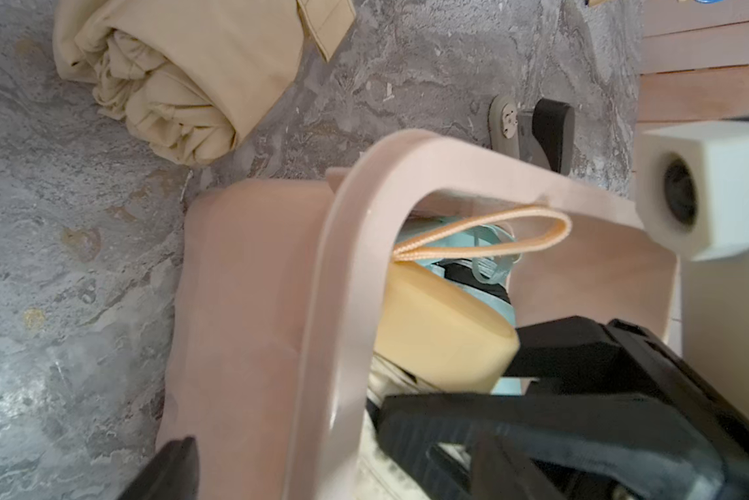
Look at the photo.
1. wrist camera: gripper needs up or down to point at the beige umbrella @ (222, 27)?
up
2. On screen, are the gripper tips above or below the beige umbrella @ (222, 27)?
below
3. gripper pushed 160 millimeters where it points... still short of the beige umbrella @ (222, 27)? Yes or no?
no
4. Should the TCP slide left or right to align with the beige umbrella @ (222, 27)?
left
